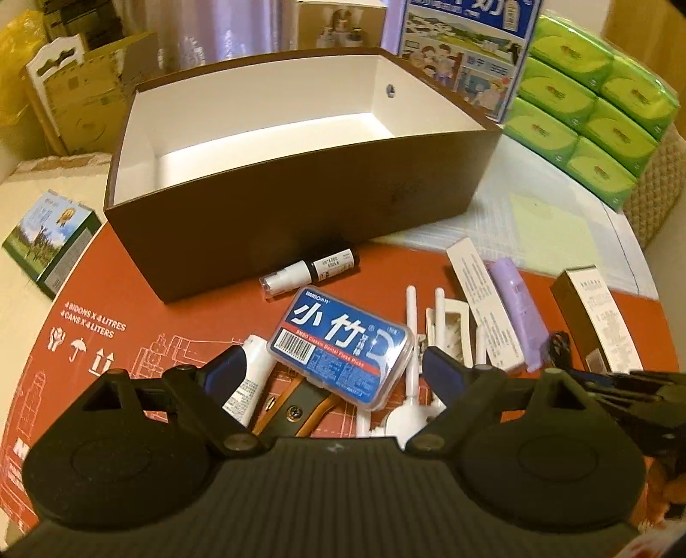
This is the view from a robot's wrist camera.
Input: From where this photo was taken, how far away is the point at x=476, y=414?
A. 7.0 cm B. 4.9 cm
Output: A. 7.0 cm
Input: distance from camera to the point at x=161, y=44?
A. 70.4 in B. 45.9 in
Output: B. 45.9 in
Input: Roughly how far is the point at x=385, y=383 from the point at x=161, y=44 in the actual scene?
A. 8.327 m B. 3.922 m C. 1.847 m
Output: C. 1.847 m
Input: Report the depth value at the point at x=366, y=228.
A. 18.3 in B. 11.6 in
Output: B. 11.6 in
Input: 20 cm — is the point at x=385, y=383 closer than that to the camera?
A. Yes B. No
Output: A. Yes
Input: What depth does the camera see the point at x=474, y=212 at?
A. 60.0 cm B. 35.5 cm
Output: B. 35.5 cm
